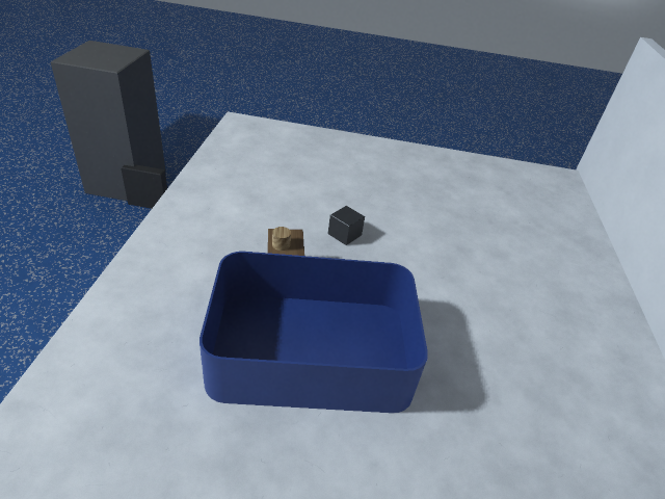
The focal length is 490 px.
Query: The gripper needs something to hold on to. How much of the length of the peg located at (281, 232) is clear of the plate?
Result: 22 mm
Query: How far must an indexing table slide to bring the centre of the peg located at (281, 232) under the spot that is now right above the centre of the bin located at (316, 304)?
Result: 136 mm
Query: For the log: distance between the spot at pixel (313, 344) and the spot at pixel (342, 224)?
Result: 215 mm
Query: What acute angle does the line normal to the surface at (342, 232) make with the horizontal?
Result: 1 degree
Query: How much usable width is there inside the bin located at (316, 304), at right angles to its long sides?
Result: 161 mm
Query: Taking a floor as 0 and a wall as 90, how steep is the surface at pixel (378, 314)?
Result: 0 degrees
